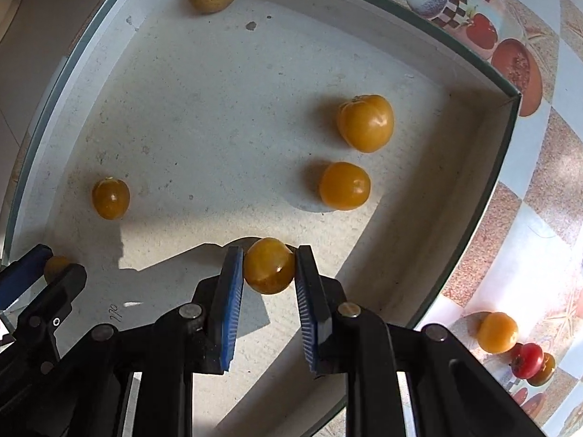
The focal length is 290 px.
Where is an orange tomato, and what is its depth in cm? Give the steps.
Position in the image: (346, 185)
Edges: (320, 178), (368, 194)
Span in pixels = sqrt((368 - 320)**2 + (194 - 178)**2) = 51 px
True span ~ 2.0 cm
Depth = focal length * true span / span in pixels = 290 * 2.0 / 51 = 11.4 cm
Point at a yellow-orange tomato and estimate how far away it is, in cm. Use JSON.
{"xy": [364, 118], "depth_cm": 10.7}
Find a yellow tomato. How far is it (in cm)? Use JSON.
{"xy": [490, 343], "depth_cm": 9.6}
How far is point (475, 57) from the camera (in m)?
0.090
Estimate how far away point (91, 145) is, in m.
0.157
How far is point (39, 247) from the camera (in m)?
0.138
